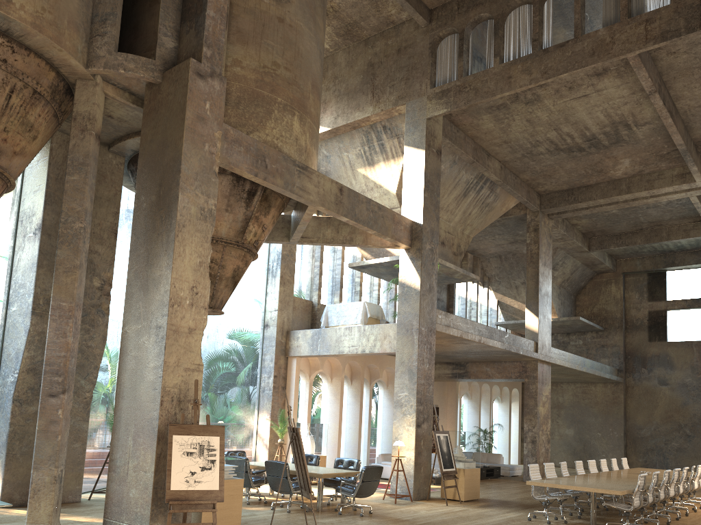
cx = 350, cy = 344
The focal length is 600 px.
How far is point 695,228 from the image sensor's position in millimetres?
21746

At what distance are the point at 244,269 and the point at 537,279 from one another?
11189mm

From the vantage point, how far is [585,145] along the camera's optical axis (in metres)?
16.3

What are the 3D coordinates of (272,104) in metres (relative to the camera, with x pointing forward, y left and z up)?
(10.75, 1.39, 4.29)

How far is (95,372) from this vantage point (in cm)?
1081

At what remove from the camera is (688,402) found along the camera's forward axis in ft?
81.3

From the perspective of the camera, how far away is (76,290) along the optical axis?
8.27 m

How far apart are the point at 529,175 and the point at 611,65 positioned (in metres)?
5.77

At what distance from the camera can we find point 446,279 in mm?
18703

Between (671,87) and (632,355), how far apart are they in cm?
1535

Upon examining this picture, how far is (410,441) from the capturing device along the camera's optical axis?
13.3 meters

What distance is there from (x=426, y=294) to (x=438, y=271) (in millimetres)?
4239

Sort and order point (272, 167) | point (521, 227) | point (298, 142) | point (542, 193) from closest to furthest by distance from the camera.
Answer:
point (272, 167) → point (298, 142) → point (542, 193) → point (521, 227)

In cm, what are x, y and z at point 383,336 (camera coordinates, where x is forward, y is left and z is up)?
(1457, -80, 17)

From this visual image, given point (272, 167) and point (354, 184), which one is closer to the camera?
point (272, 167)

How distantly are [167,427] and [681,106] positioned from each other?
13.7m

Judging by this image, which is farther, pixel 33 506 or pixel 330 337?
pixel 330 337

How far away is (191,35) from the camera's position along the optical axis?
8588 millimetres

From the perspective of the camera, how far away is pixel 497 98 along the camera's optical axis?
46.5 ft

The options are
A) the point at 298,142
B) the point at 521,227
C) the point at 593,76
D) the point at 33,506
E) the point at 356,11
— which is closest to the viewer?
the point at 33,506

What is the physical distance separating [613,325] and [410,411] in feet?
56.0

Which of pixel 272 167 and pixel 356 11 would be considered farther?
pixel 356 11

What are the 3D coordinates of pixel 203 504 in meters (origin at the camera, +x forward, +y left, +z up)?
(7.25, 1.77, -1.94)
